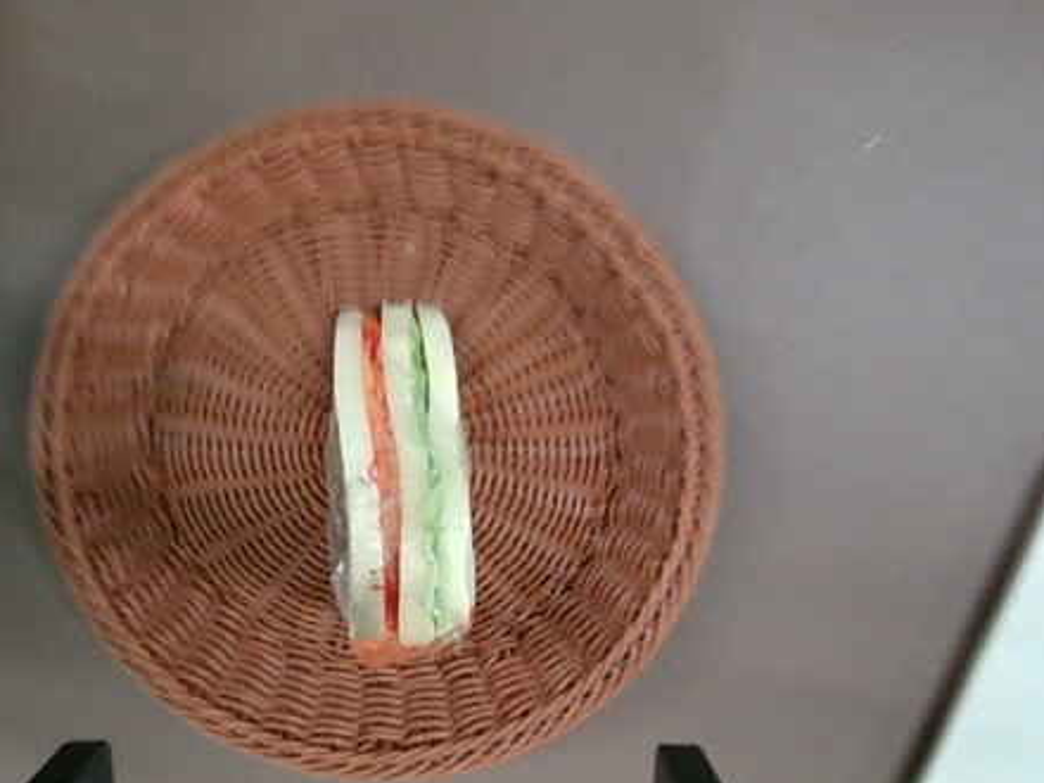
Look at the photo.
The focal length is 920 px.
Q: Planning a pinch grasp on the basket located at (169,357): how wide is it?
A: About 29.3 cm
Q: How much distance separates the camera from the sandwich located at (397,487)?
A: About 35.2 cm
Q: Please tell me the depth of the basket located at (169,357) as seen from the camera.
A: About 42.7 cm
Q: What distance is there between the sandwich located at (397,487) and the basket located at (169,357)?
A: About 14.6 cm
